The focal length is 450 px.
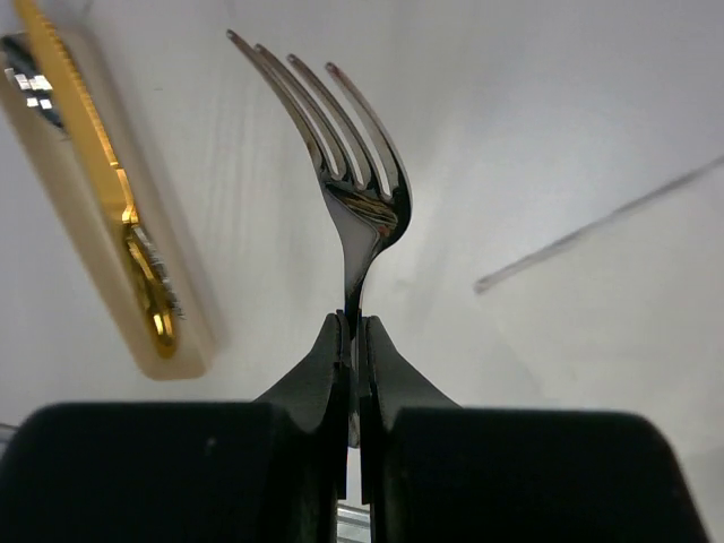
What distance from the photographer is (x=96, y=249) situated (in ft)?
0.809

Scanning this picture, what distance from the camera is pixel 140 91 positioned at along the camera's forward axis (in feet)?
0.729

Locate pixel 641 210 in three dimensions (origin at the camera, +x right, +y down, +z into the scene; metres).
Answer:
(0.145, -0.033, 0.229)

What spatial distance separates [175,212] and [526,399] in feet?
0.825

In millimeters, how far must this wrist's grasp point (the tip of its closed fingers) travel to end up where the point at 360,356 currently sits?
45

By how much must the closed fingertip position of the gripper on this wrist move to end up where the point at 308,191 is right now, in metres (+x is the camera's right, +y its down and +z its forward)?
(-0.026, -0.063, 0.091)

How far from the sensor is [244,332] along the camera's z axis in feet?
0.952

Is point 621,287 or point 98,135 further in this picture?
point 621,287

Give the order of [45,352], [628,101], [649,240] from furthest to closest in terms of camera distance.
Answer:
[45,352]
[649,240]
[628,101]

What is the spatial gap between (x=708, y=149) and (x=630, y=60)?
6.1cm

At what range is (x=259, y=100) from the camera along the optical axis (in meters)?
0.219

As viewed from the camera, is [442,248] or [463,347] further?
[463,347]

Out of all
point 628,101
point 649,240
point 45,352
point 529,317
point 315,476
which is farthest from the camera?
point 45,352

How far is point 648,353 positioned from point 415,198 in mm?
176

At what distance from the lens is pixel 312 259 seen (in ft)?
0.853

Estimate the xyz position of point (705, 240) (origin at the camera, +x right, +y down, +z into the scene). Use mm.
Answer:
(182, -18, 234)

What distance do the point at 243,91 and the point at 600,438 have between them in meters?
0.225

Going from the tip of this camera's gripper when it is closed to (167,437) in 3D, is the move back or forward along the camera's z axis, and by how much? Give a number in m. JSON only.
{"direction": "back", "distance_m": 0.117}

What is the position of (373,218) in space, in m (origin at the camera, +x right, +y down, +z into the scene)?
(0.003, -0.015, 0.125)

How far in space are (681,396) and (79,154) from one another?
0.383 m

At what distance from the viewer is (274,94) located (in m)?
0.217

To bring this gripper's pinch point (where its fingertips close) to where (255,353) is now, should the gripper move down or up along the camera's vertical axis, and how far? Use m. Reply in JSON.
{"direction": "down", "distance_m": 0.035}

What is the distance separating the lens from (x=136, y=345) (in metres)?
0.280

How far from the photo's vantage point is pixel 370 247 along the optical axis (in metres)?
0.128

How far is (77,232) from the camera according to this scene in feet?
0.790

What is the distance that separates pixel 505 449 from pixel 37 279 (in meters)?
0.336

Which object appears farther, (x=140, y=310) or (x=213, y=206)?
(x=140, y=310)
